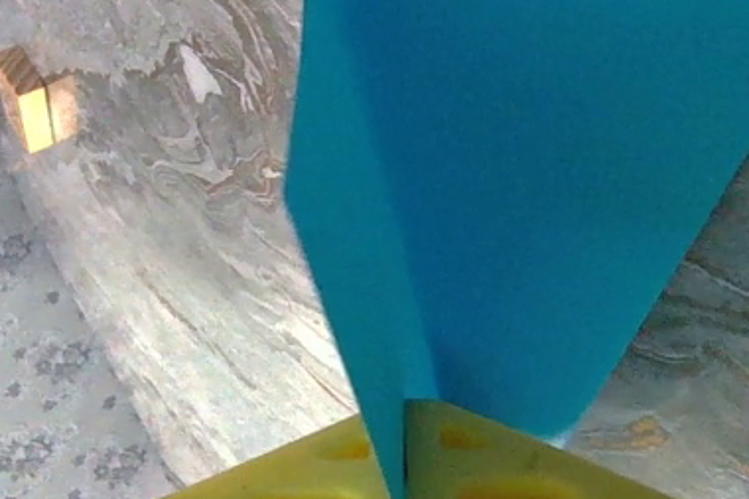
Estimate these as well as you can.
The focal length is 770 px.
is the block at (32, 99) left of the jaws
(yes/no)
Yes.
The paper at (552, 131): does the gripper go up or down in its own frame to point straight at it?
up
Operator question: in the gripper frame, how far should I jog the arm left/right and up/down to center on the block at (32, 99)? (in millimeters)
left: 186 / down: 71
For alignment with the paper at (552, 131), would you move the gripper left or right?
right
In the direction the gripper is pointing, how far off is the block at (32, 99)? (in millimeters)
297
